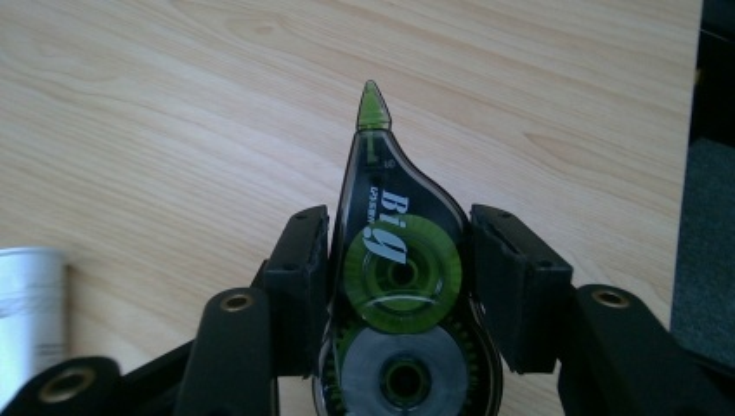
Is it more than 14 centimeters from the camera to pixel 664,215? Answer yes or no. yes
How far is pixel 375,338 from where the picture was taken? ~8.3 centimeters
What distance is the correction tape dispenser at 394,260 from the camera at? ~8.7 centimeters
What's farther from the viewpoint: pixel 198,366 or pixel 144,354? pixel 144,354
